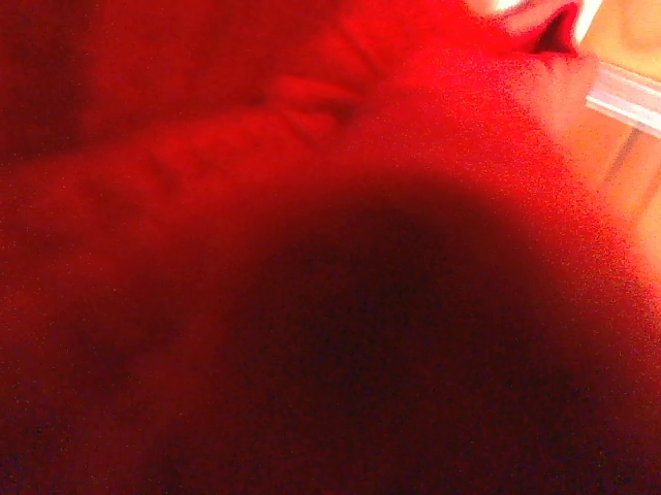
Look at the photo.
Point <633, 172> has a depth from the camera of 50 cm.
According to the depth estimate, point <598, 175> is 51 cm from the camera.
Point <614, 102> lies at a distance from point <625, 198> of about 13 cm.
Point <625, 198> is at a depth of 49 cm.
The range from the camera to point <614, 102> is 51 cm.
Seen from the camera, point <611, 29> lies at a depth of 46 cm.
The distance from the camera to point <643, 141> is 51 cm.
